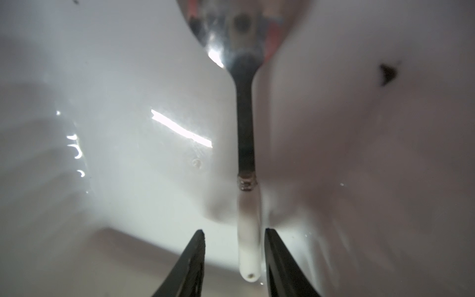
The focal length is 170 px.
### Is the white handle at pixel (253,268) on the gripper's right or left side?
It's right for the white handle at pixel (253,268).

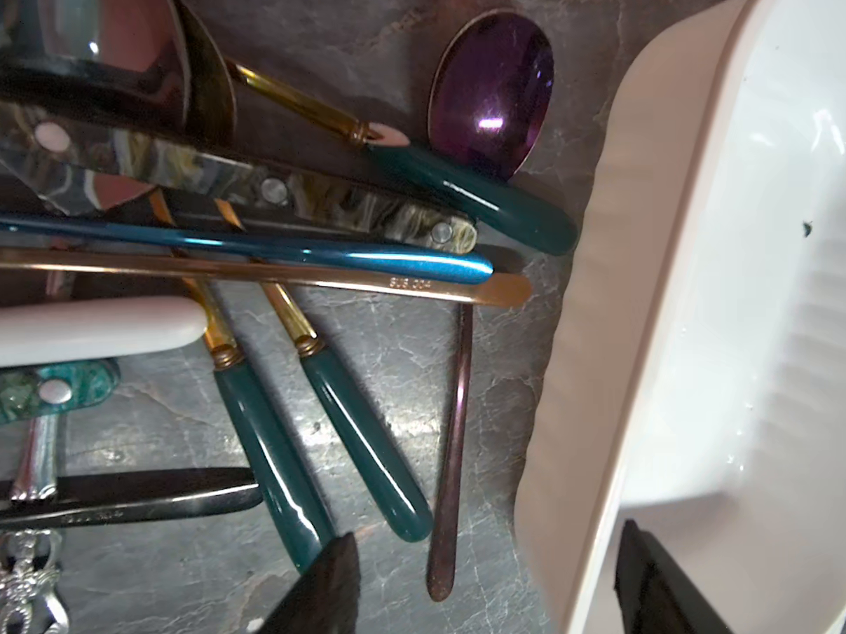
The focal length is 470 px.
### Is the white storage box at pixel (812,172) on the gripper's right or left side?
It's right for the white storage box at pixel (812,172).

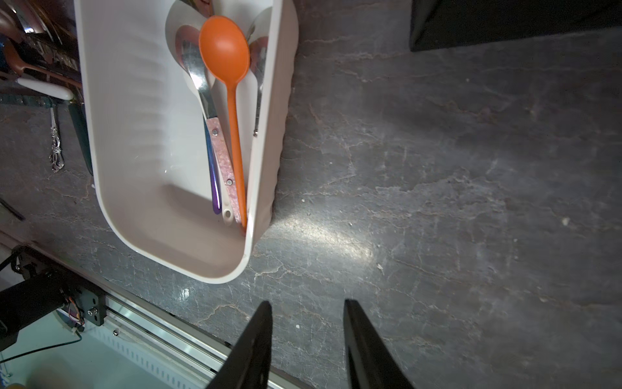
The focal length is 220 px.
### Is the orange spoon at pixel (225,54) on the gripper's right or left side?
It's left for the orange spoon at pixel (225,54).

